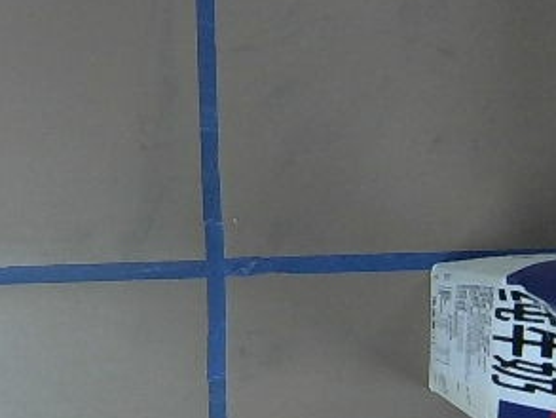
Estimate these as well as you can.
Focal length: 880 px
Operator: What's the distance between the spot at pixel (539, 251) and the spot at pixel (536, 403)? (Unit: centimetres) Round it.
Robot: Somewhere around 15 cm.
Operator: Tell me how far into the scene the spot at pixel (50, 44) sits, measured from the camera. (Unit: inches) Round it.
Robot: I'd say 19 in.
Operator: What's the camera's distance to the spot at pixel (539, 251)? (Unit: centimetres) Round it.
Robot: Its depth is about 50 cm.
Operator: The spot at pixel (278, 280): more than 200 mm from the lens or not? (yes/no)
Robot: Yes.
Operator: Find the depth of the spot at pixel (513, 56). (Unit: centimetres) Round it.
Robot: The depth is 50 cm.
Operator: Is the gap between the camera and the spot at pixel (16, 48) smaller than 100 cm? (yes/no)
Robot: Yes.
